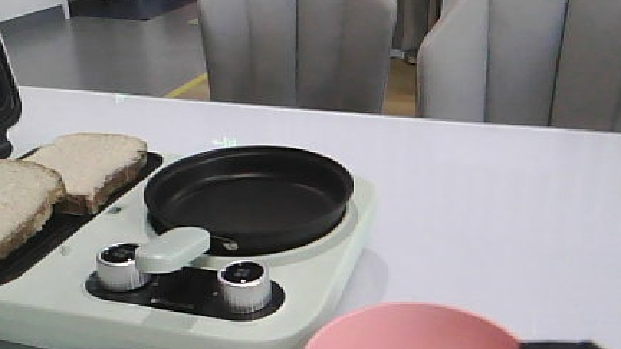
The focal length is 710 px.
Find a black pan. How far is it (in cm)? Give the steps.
Location: (263, 200)
Opposite edges: (145, 201), (347, 201)
Size in pixels = 347 − 145 = 202 px
Real size ≈ 15.5 cm
Distance from the camera = focal length × real size ÷ size in pixels = 710 × 15.5 ÷ 202 = 54.5 cm
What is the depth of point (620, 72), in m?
1.243
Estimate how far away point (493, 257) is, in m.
0.605
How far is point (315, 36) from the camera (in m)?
1.832
